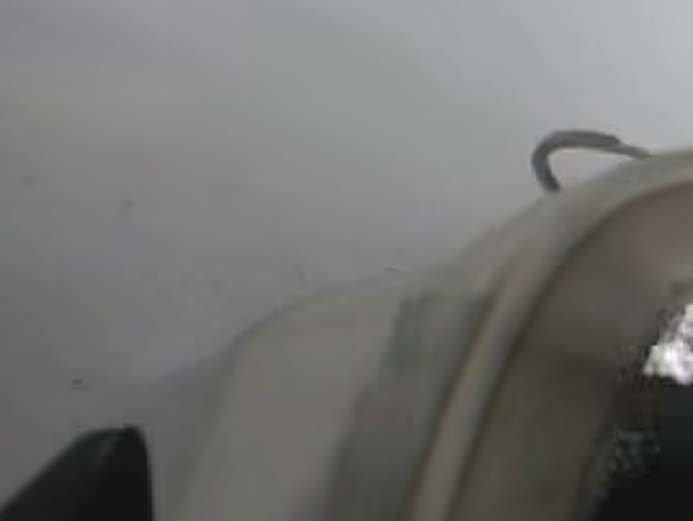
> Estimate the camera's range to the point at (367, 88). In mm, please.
I'd say 268mm.
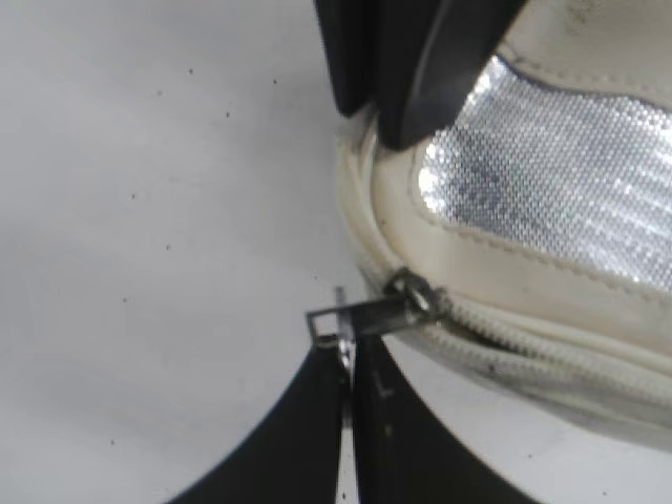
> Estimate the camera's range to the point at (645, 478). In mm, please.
I'd say 215mm.
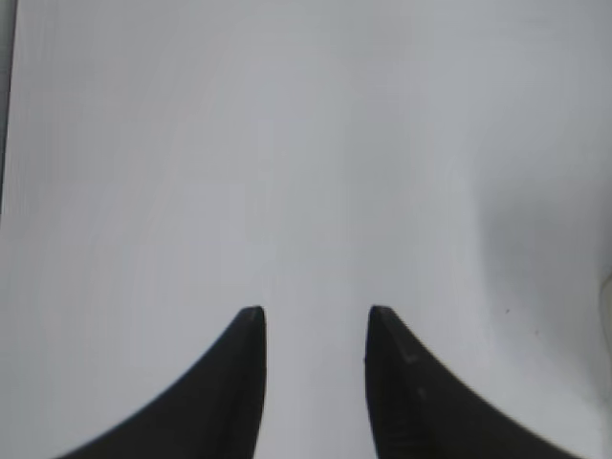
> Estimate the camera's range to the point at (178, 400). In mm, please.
I'd say 76mm.
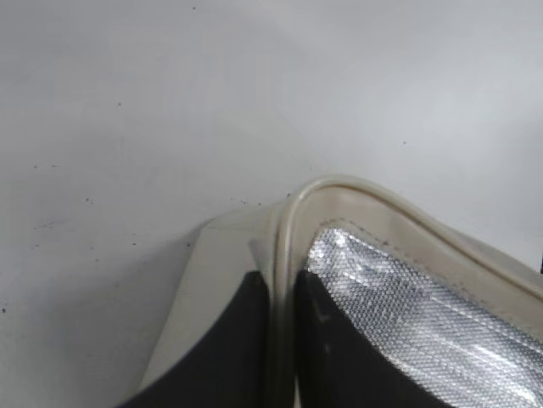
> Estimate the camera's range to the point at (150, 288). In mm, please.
I'd say 234mm.
